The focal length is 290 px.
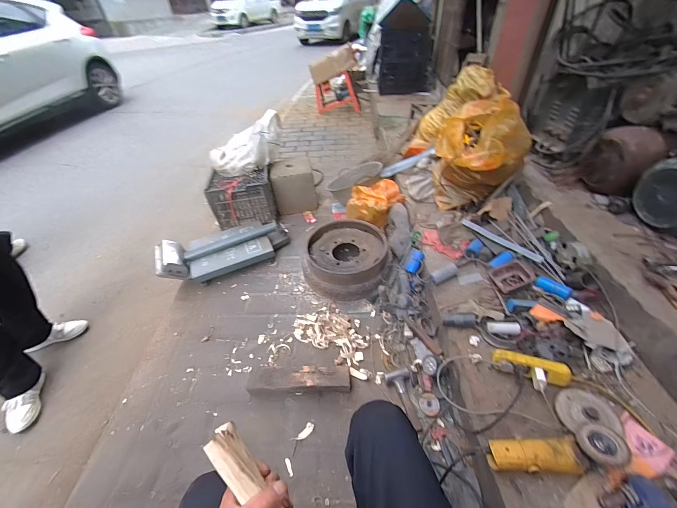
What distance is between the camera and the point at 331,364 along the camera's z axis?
1.114m

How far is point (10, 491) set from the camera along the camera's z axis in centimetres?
110.4

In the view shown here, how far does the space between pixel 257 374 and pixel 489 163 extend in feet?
4.075

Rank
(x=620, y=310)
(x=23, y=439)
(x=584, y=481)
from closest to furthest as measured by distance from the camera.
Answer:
1. (x=584, y=481)
2. (x=620, y=310)
3. (x=23, y=439)

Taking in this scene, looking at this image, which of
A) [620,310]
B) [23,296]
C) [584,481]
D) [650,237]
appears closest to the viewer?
[584,481]

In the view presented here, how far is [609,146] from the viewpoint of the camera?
47.19 inches

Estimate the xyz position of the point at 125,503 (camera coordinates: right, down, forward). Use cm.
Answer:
(-64.6, 75.7, 88.3)

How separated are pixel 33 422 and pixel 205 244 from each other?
3.357 ft

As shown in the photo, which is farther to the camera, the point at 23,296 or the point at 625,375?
the point at 23,296

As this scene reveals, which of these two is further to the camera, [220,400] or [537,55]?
[537,55]

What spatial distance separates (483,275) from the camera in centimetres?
120.1

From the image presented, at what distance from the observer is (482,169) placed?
4.069ft

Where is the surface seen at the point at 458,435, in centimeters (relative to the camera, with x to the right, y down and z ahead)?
(37.4, 56.8, 90.9)

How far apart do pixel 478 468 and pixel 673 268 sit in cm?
87.9

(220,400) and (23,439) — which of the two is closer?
(220,400)

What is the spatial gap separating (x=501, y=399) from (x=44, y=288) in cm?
260.3

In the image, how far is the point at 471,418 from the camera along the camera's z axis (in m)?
0.872

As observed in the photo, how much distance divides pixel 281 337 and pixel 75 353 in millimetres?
1148

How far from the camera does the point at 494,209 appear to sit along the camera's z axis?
4.379 feet

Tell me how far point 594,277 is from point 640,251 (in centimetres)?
16.2

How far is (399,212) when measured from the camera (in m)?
1.471

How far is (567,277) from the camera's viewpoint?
3.558 feet

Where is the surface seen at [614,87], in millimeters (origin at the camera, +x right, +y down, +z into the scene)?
(1162, -702, 1224)
